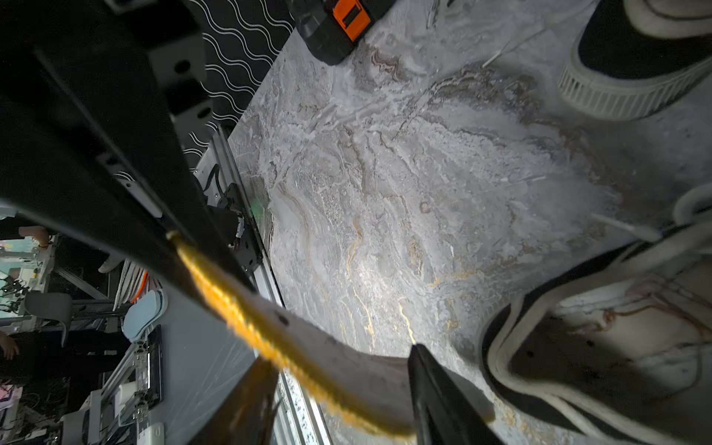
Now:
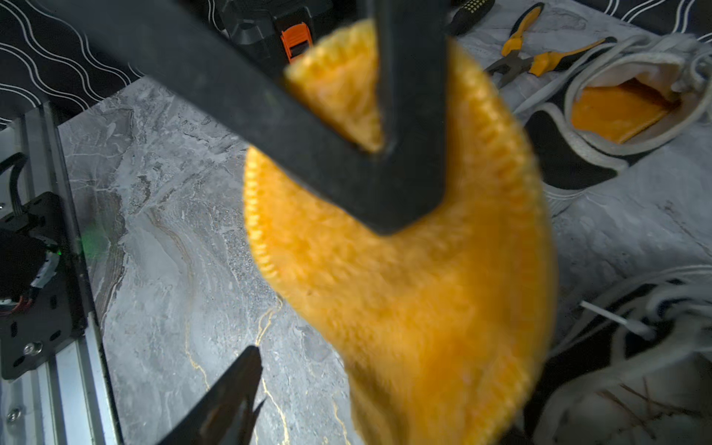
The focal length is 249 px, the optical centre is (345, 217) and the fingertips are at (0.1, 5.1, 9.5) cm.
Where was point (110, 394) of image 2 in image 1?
[279, 292]
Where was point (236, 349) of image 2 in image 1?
[336, 268]
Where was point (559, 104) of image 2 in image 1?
out of view
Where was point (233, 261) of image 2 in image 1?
[328, 212]
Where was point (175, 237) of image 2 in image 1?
[294, 200]
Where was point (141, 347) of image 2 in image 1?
[288, 268]
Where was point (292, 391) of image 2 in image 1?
[372, 295]
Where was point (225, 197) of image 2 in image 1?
[318, 165]
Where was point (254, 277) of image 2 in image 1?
[342, 221]
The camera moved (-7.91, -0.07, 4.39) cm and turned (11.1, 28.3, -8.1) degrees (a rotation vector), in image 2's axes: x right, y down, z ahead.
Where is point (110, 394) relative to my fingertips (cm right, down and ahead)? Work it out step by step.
In image 1: (279, 292)
Lens distortion: small, but non-square pixels can throw off triangulation
Estimated depth ≈ 22.6 cm
Right of the camera ≈ -21.3 cm
Down from the camera ≈ 15.0 cm
Offset = (right, down, depth) − fingertips = (-21.3, 15.0, 22.6) − (0.1, 5.1, 9.5) = (-21.4, 9.9, 13.1) cm
Would closing now pinch that exact spot? no
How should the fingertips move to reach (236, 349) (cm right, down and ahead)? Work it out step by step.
In image 1: (336, 268)
Lens distortion: small
With the camera's turn undone = (336, 268) rotated by (-11.1, -28.3, 8.1) degrees = (180, 323)
Shift in x = 180 − 236 = -56 px
Pixels from centre = 180 − 345 = -165 px
Depth = (focal length × move right − pixels from centre × move ahead) ÷ shift = (249 × (-7.91) − (-165) × 4.39) ÷ (-56) = (-1969.59 − (-724.35)) ÷ (-56) = -1245.24 ÷ (-56) = 22.2 cm
Right of the camera ≈ -9.7 cm
Down from the camera ≈ 11.0 cm
Offset = (right, down, depth) − fingertips = (-9.7, 11.0, 22.2) − (0.1, 5.1, 9.5) = (-9.8, 5.9, 12.7) cm
Would closing now pinch that exact spot? no
